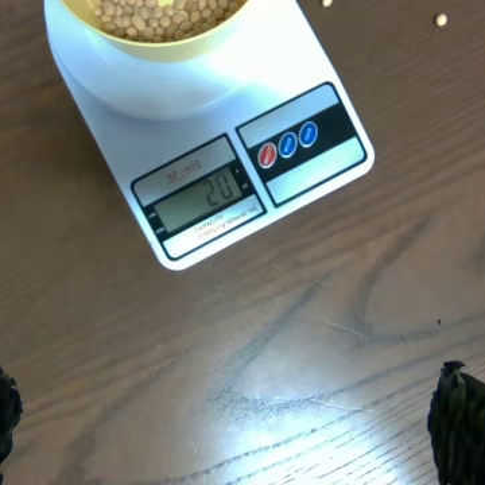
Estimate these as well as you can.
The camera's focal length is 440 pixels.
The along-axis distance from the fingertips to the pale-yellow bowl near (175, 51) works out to 0.17 metres.
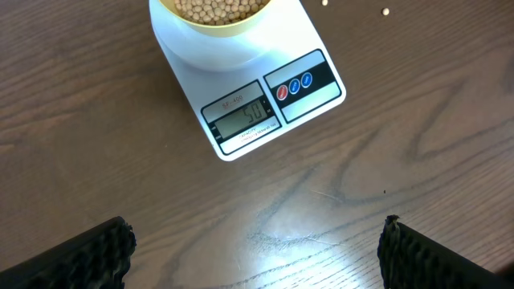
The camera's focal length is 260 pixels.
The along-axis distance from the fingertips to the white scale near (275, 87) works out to 0.20 metres.
